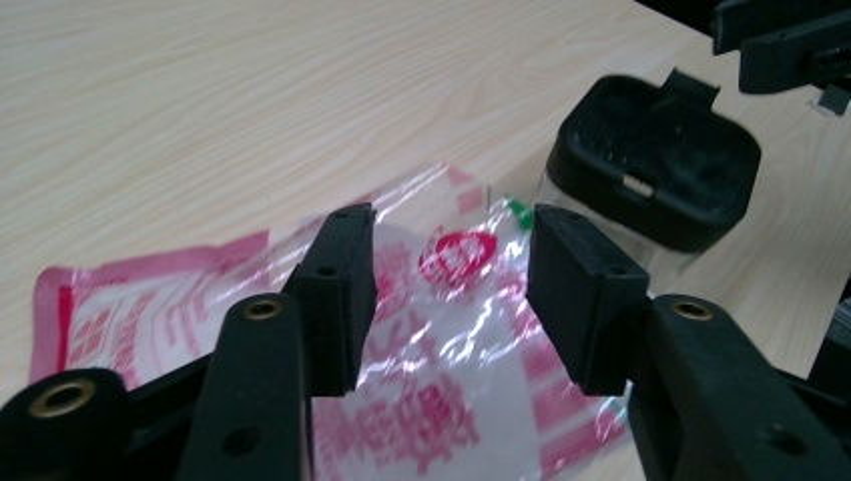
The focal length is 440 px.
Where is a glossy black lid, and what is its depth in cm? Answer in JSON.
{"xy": [651, 167], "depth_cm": 16.6}
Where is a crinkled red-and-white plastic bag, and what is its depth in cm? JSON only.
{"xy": [151, 309], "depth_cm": 19.9}
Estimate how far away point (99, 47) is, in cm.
31.1
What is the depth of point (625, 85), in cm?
19.9
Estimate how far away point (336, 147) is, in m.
0.278
